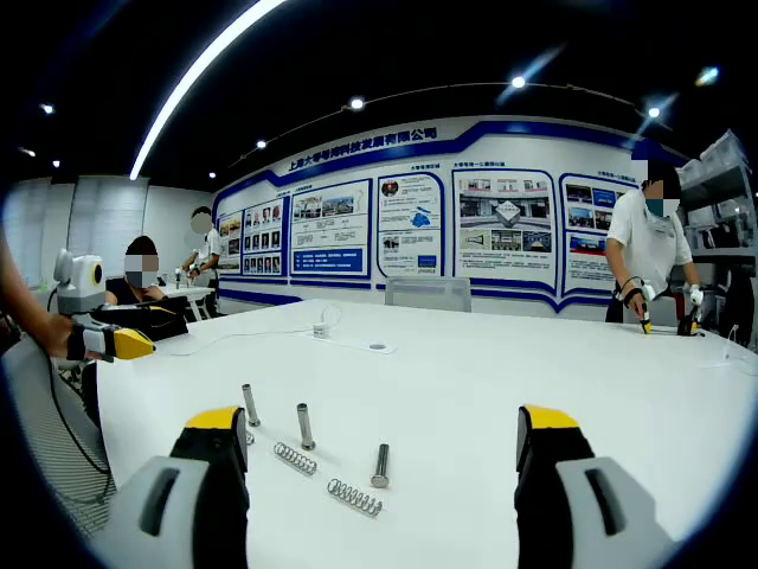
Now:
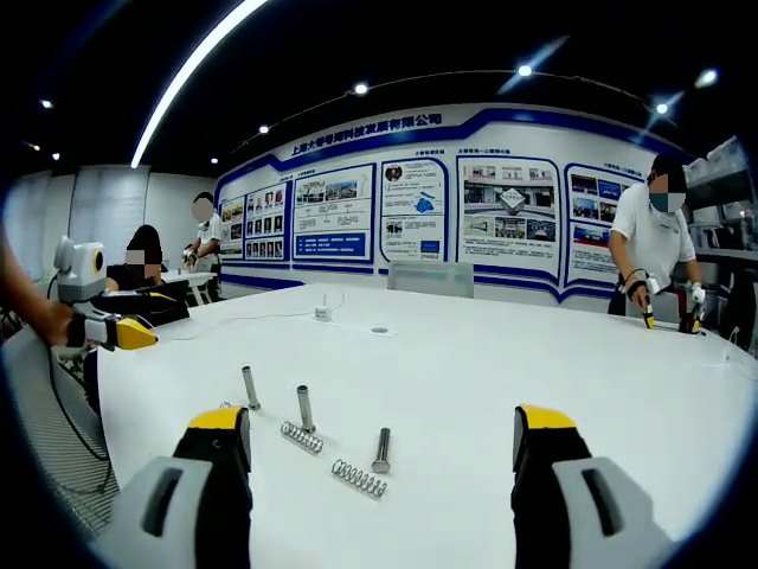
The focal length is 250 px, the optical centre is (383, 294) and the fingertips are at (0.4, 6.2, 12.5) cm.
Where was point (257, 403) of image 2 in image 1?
[257, 420]
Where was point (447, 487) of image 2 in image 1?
[444, 501]
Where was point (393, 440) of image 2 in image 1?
[391, 455]
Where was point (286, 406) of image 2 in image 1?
[285, 423]
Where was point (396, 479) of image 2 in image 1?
[394, 493]
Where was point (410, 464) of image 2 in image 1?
[409, 478]
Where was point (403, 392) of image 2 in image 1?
[401, 408]
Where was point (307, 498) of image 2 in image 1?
[304, 515]
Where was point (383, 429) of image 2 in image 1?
[381, 445]
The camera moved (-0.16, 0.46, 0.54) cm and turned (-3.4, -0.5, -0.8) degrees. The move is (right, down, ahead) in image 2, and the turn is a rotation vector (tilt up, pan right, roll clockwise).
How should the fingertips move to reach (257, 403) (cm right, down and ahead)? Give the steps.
Same point in image 1: (257, 420)
Lens distortion: too large to triangulate
Estimated depth ≈ 27.0 cm
Right of the camera ≈ -16.1 cm
Down from the camera ≈ 14.1 cm
Offset = (right, down, depth) - fingertips = (-16.1, 14.1, 27.0) - (0.4, 6.2, 12.5) = (-16.5, 7.9, 14.5) cm
Between the fingers? no
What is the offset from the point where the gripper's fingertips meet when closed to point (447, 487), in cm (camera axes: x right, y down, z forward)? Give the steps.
Same point in image 1: (444, 501)
Lens distortion: too large to triangulate
Estimated depth ≈ 16.6 cm
Right of the camera ≈ 5.6 cm
Down from the camera ≈ 17.0 cm
Offset = (right, down, depth) - fingertips = (5.6, 17.0, 16.6) - (0.4, 6.2, 12.5) = (5.2, 10.8, 4.1) cm
Between the fingers? no
